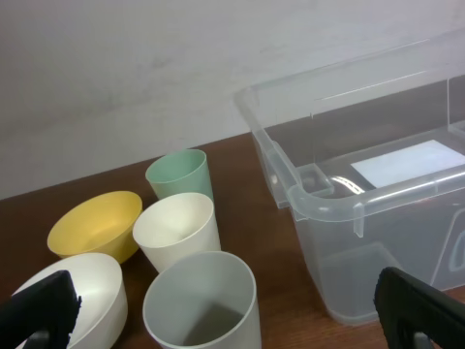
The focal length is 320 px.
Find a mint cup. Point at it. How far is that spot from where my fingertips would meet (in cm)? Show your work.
Where the fingertips would meet: pixel (226, 286), depth ≈ 9.5 cm
Mint cup: pixel (165, 173), depth ≈ 39.6 cm
Forward = object depth - fingertip depth = 39.6 - 9.5 = 30.1 cm
Right of the fingertips ≈ -8.0 cm
Down from the fingertips ≈ -3.7 cm
Total distance = √(forward² + right² + down²) = √(30.1² + (-8.0)² + (-3.7)²) = 31.4 cm
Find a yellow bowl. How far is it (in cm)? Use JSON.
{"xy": [91, 229], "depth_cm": 43.0}
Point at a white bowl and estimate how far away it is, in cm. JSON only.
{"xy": [94, 268], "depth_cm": 32.7}
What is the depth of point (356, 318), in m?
0.24
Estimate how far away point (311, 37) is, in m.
0.56
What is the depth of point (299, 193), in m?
0.18
